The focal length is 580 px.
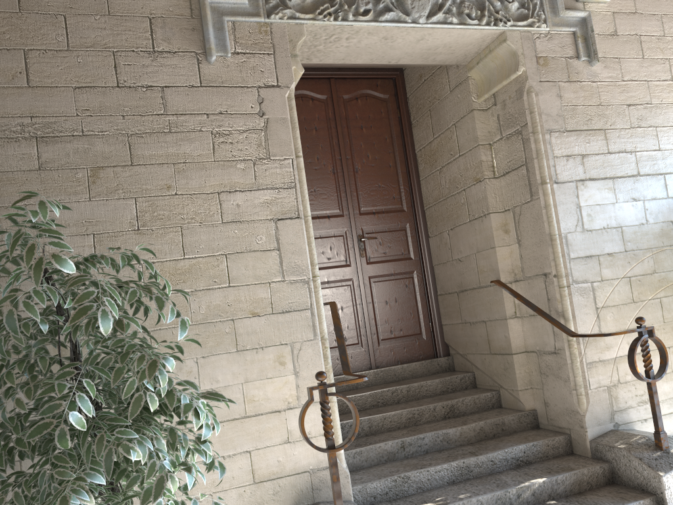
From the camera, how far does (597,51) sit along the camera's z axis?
3.15m

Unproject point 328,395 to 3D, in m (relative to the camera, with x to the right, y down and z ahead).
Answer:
(-0.03, 0.44, 2.19)

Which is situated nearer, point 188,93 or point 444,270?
point 188,93

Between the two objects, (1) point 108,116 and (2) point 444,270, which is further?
(2) point 444,270

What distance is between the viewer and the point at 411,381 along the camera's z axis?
3.75m

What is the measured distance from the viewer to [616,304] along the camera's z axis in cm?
307

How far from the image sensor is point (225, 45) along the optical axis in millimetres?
2543

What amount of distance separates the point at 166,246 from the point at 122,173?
34 centimetres

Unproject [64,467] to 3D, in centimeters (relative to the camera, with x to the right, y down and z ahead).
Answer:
(-69, 48, 149)

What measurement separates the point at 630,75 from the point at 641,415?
1.88m

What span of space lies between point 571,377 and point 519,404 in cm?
43

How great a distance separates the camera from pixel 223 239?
8.10 ft

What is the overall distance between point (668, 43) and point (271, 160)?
99.1 inches

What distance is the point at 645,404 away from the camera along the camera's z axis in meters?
3.06

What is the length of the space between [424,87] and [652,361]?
7.22ft

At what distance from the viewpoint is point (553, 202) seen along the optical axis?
3032 millimetres

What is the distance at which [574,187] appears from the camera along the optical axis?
307 cm

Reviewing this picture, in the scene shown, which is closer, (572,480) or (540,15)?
(572,480)

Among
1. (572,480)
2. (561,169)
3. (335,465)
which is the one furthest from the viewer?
(561,169)

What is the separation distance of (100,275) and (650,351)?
2764mm

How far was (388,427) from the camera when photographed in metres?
3.27

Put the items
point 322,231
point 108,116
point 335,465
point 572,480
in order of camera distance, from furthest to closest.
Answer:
point 322,231, point 572,480, point 108,116, point 335,465

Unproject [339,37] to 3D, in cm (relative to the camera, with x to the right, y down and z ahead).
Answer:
(1, -119, 286)
